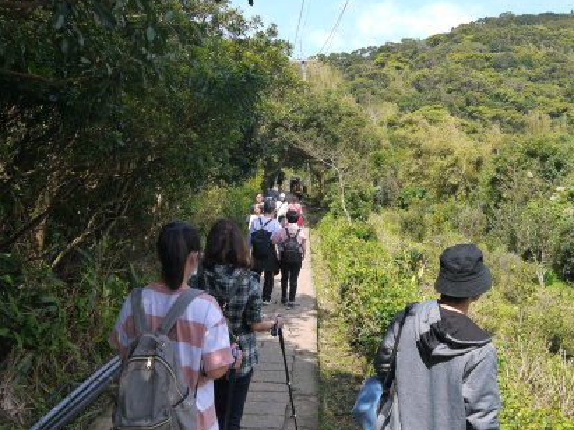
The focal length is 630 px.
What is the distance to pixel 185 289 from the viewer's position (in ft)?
7.72

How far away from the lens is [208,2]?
1820 centimetres

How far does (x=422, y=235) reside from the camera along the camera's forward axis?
841 inches

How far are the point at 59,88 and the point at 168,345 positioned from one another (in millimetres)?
2308

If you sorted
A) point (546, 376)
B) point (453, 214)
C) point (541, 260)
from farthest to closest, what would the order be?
point (453, 214) > point (541, 260) > point (546, 376)

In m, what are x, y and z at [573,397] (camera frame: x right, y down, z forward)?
(2.01, 1.28, 4.46)

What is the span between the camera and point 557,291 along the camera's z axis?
16.9 metres

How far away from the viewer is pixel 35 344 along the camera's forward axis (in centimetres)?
476

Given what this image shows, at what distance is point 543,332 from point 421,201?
15.2m

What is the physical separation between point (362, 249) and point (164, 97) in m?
6.17

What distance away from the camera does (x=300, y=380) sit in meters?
5.89

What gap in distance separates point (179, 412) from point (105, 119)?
8.02ft

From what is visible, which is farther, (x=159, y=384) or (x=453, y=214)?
(x=453, y=214)

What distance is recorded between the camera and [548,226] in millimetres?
19388

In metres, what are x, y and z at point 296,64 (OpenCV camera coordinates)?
(0.54, -8.37, 35.33)

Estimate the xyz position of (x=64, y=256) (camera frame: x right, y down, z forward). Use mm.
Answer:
(-2093, 388, 5957)

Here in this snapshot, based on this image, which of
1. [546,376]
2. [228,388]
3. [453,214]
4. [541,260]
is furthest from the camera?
[453,214]

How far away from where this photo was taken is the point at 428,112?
54.4 meters

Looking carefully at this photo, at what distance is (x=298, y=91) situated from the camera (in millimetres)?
27603

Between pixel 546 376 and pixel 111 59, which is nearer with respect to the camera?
pixel 111 59

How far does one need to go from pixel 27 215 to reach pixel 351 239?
27.2 ft

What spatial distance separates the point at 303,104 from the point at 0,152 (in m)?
23.3

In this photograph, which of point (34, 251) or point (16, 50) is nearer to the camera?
point (16, 50)
